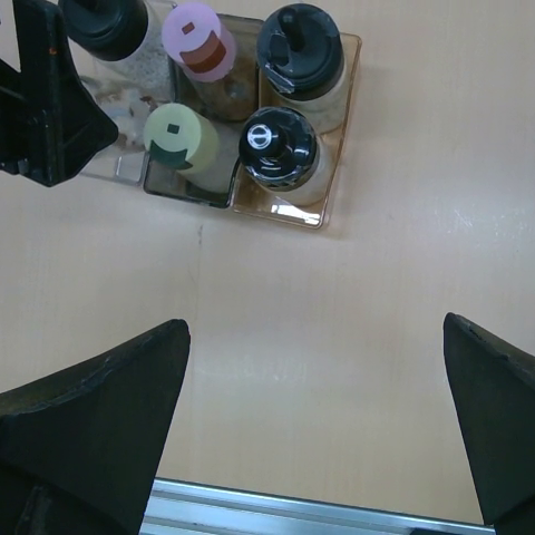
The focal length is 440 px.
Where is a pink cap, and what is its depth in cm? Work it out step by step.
Pixel: (197, 41)
Endpoints: (177, 61), (221, 22)
Size in the image = √((221 − 177)² + (61 − 22)²) = 59 px
Physical size ≈ 4.3 cm
Distance from the camera = focal length × physical size / size in the image = 440 × 4.3 / 59 = 32.1 cm
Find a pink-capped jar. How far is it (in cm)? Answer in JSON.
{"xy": [214, 58], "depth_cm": 32.5}
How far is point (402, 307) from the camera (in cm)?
41.2
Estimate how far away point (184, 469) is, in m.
0.445
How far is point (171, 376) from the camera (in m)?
0.133
